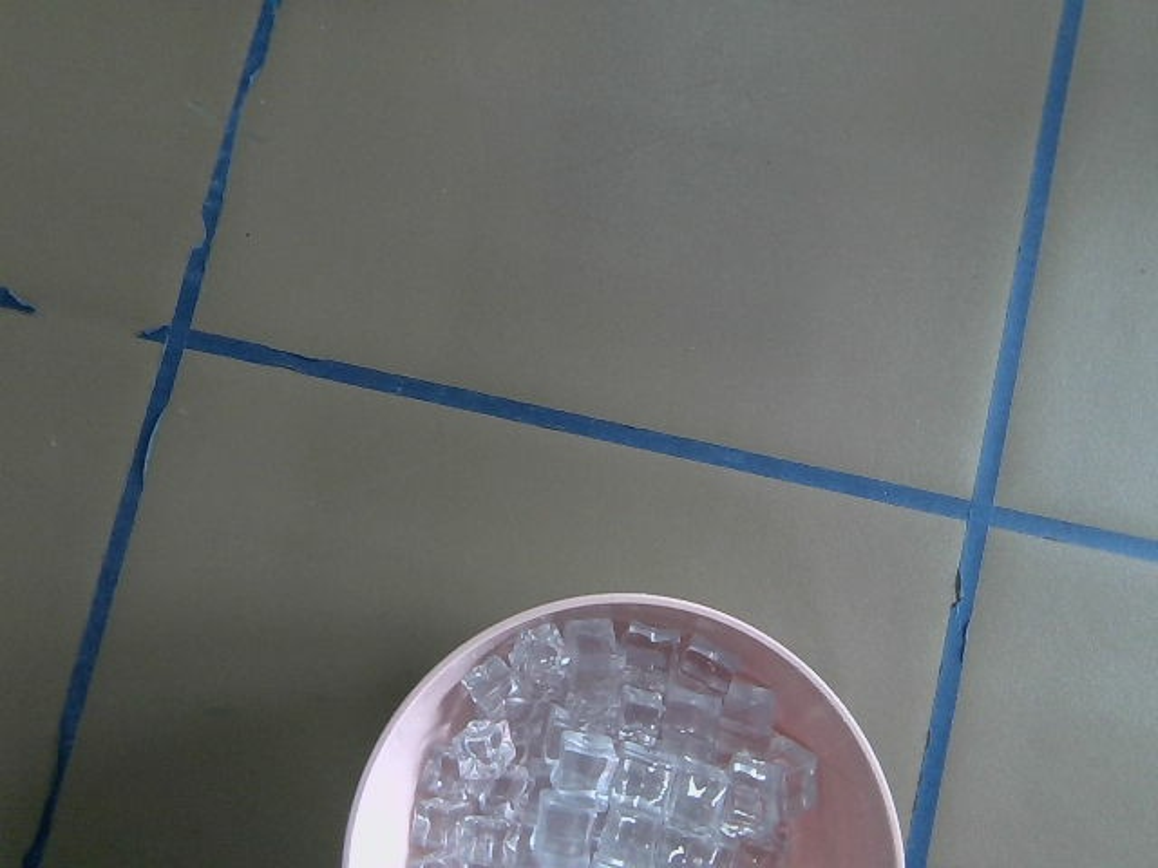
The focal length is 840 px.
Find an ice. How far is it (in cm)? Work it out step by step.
Location: (484, 749)
Opposite edges: (476, 719), (492, 779)
Span in pixels = √((492 - 476)² + (779 - 719)²) = 62 px
Actual span ≈ 2.5 cm
Depth = focal length · actual span / span in pixels = 840 · 2.5 / 62 = 33.9 cm
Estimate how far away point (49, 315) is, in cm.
42.0
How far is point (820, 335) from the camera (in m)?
0.415
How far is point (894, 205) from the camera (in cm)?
42.0
